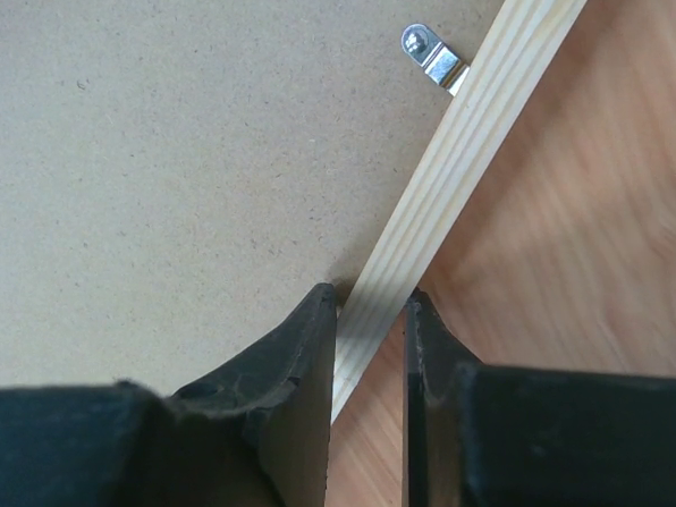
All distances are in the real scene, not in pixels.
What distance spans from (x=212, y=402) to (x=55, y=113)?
149 mm

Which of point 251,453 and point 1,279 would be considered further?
point 1,279

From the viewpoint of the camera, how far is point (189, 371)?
19.5 centimetres

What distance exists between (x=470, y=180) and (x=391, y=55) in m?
0.038

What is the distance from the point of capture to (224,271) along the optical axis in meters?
0.171

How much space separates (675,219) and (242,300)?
0.436ft

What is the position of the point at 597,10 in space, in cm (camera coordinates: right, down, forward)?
(5.9, -5.6, 10.5)

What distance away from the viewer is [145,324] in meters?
0.199

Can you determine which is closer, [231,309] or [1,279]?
[231,309]

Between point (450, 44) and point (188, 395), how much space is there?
98mm

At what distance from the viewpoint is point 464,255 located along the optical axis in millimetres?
140

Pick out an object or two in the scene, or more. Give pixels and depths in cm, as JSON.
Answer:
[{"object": "board", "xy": [134, 146], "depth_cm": 16.5}, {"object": "pale rail", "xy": [473, 123], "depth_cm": 11.4}, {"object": "metal clip", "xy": [431, 57], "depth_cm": 11.8}]

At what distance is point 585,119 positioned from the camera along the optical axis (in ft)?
0.374

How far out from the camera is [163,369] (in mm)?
202

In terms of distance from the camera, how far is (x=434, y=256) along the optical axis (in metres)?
0.144

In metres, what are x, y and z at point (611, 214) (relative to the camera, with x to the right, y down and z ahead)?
(0.071, -0.010, 0.119)

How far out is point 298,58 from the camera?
13.2cm

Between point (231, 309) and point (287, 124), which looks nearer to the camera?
point (287, 124)
